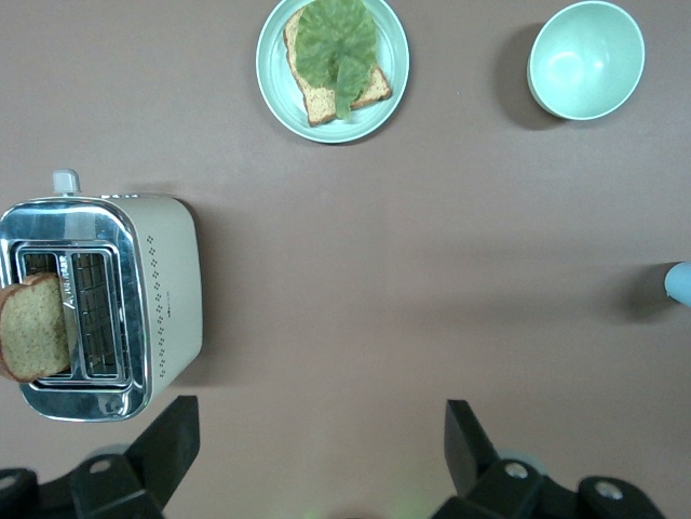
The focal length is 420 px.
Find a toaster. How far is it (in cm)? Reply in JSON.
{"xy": [121, 251], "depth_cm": 43.4}
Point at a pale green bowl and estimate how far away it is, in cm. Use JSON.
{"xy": [586, 60], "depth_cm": 53.9}
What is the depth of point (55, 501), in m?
0.102
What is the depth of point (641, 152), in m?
0.566
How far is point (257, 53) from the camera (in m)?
0.543
